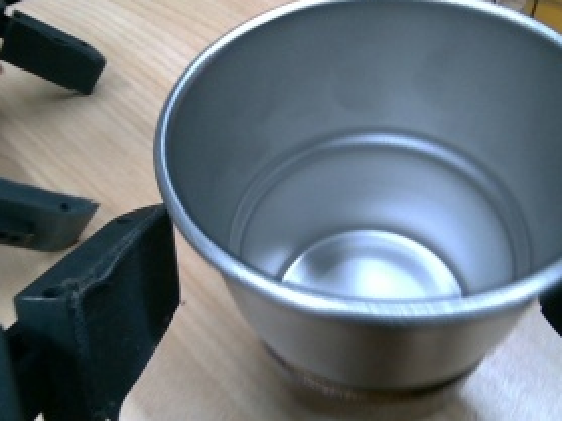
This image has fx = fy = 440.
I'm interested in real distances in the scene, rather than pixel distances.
- How distant is point (256,39) from point (303,317)?
- ~6.3 cm
- Where along the depth axis is point (256,39), counting from the camera?
- ~9.4 cm
- In this picture, how far from the camera is point (154,381)?
- ~13.6 cm
- How far is point (436,3) from where the picture was taken?
- ~9.2 cm
- depth from camera for point (303,317)
- ~5.5 cm
- How far off is point (103,325) from whoever took this picture?
- ~6.7 cm
